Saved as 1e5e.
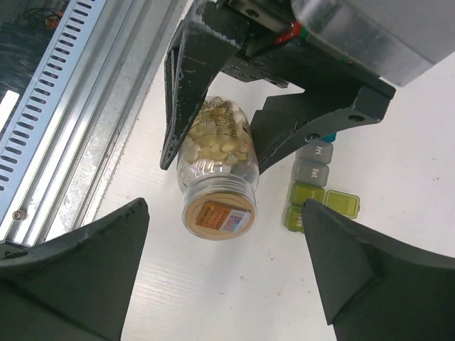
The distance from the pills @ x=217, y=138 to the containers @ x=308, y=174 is 20.3 cm.
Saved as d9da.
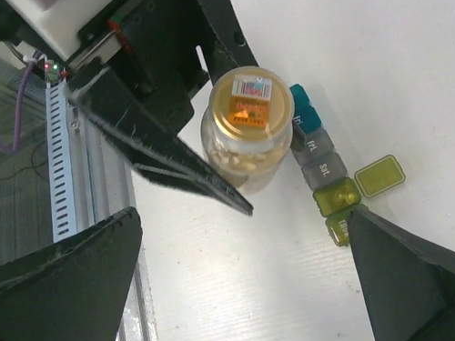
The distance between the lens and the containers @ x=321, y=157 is 34.5 cm.
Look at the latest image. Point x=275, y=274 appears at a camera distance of 35.1 cm.
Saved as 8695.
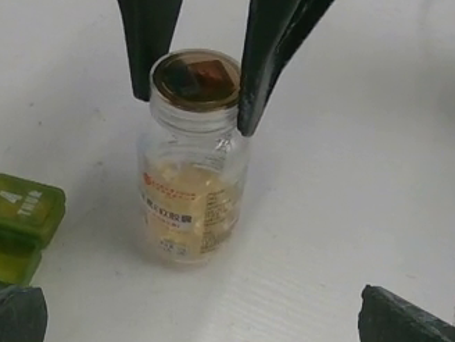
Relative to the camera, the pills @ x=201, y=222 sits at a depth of 25.5 cm.
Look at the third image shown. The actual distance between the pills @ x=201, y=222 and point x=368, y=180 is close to 13.0 cm.
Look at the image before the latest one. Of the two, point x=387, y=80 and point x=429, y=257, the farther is point x=387, y=80.
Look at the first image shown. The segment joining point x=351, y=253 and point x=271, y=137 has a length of 10.0 cm.
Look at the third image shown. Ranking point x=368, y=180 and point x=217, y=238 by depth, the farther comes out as point x=368, y=180.
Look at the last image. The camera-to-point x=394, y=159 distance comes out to 35.3 cm.
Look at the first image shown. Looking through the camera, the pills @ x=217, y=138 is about 15.9 cm away.
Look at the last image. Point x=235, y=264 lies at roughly 28.6 cm from the camera.
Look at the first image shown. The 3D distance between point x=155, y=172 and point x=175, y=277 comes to 12.5 cm.
